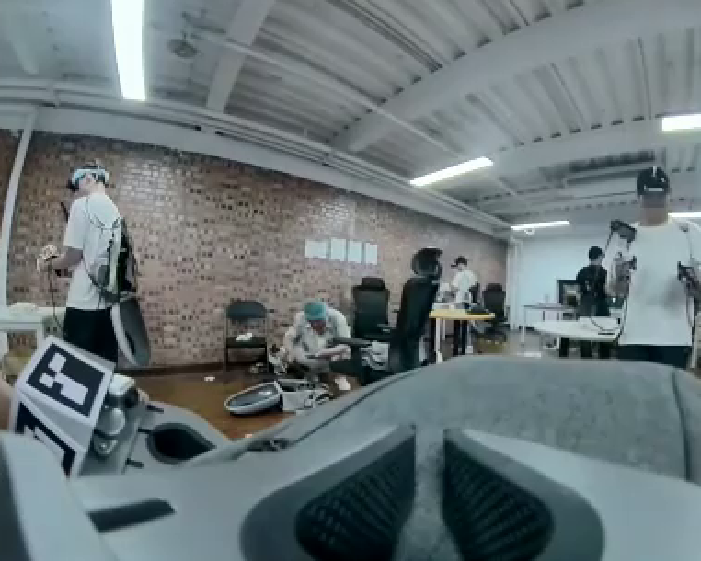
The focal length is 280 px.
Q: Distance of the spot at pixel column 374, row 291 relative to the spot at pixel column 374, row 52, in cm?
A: Around 262.5 centimeters, point to point.
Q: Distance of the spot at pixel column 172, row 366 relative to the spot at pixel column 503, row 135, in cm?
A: Around 470.3 centimeters, point to point.
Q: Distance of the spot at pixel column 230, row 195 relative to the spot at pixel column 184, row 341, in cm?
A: Around 168.3 centimeters, point to point.
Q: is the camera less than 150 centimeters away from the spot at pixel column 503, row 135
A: Nope.
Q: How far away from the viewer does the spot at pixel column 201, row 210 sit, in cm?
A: Somewhere near 303.1 centimeters.
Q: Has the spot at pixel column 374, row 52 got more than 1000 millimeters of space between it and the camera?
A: Yep.
